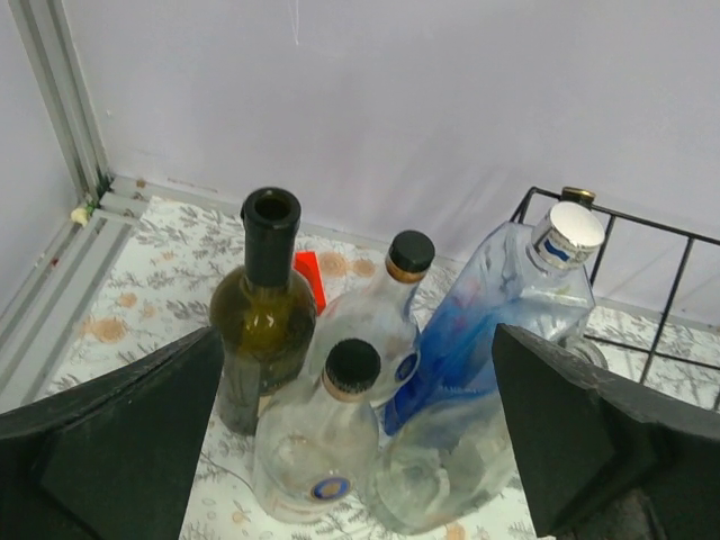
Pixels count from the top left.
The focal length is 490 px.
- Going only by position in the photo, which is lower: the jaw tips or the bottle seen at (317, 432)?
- the bottle seen at (317, 432)
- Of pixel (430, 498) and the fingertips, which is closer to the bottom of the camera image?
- pixel (430, 498)
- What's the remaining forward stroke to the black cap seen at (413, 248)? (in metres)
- 0.128m
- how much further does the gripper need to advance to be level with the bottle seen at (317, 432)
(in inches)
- 1.4in
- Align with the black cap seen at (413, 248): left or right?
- right
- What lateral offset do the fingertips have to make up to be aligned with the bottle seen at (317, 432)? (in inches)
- left by 1.1in
